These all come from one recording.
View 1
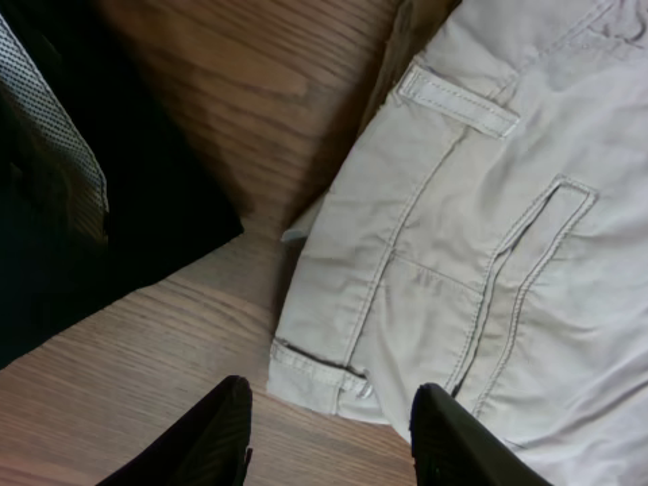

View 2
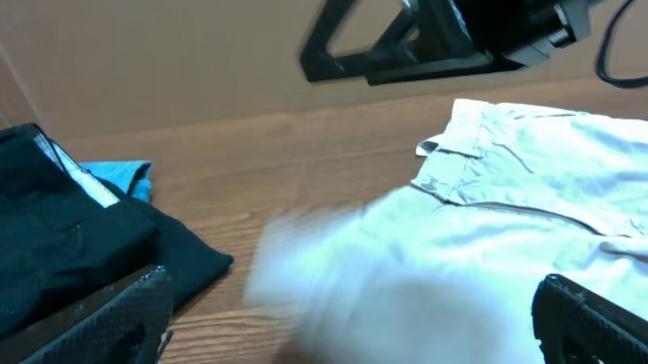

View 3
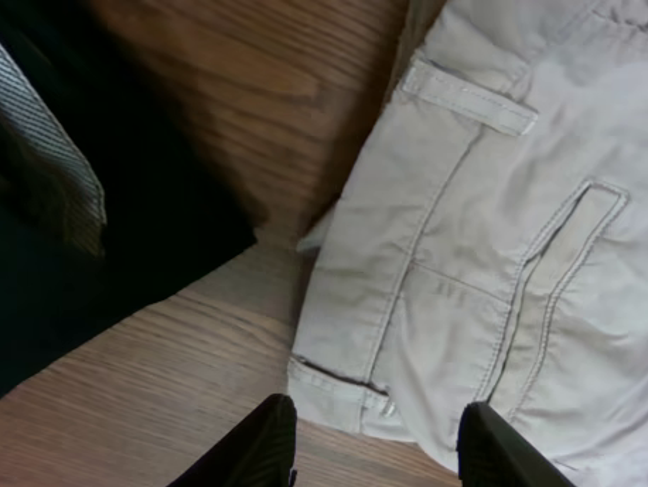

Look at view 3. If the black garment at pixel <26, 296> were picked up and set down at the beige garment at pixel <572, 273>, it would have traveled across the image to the right.
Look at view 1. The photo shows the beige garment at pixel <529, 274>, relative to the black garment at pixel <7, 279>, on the right.
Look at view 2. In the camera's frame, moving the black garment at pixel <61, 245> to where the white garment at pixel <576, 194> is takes 407 mm to the right, 28 mm up and 78 mm forward.
